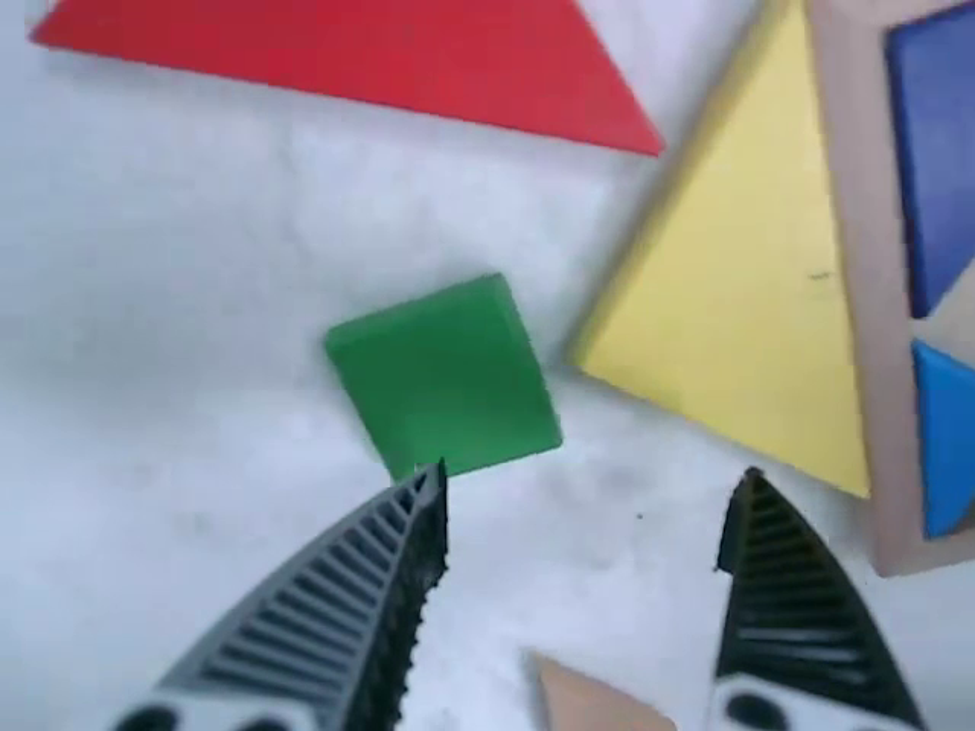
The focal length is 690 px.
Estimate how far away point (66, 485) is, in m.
0.148
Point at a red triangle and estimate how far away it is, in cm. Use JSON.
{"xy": [351, 55], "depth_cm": 10.1}
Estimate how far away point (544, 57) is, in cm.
10.1
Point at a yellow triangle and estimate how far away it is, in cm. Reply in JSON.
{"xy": [739, 320], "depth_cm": 12.0}
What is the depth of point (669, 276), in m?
0.116
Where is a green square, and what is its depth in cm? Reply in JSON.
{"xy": [444, 379], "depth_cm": 12.7}
